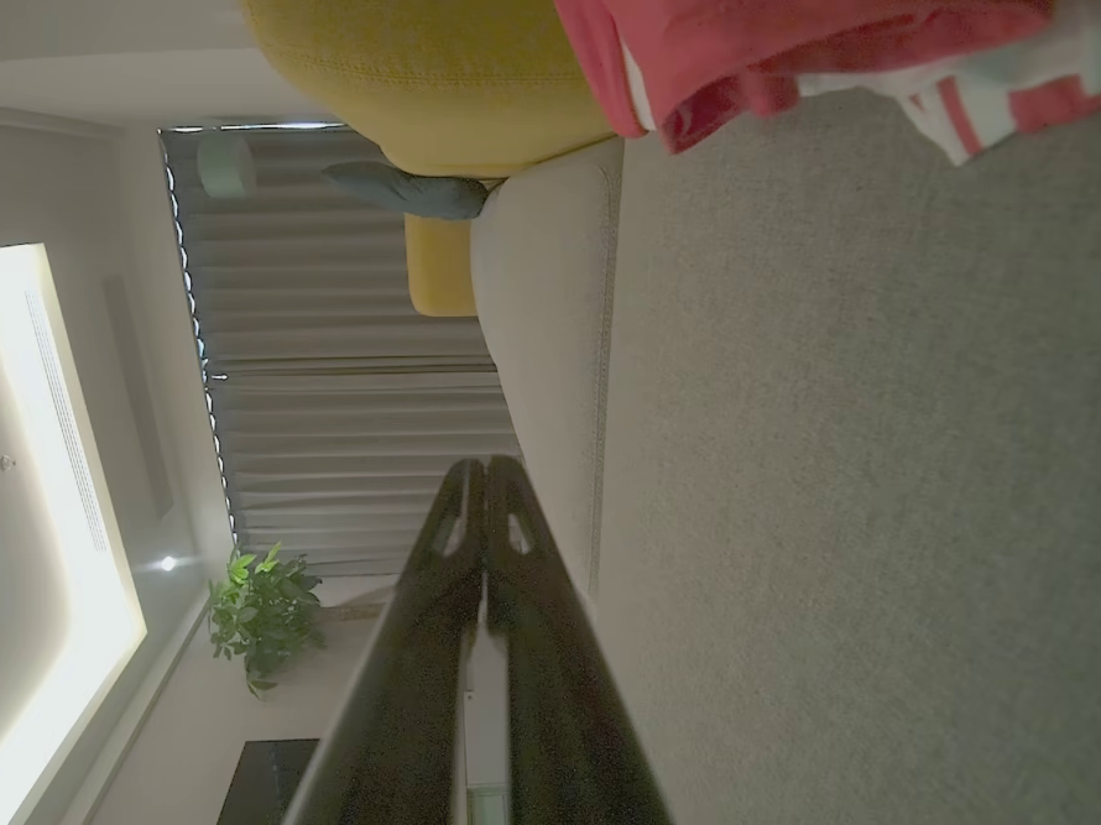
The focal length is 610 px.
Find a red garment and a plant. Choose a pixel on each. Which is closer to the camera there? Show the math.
Red garment: pixel (740, 10), depth ≈ 10.6 cm
Plant: pixel (261, 612), depth ≈ 359.3 cm
Compare the depths: 10.6 < 359.3
Closer: red garment
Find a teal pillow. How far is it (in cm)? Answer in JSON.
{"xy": [426, 196], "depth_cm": 182.8}
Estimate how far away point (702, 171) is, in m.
0.254
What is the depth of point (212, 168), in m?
3.030
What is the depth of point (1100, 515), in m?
0.110
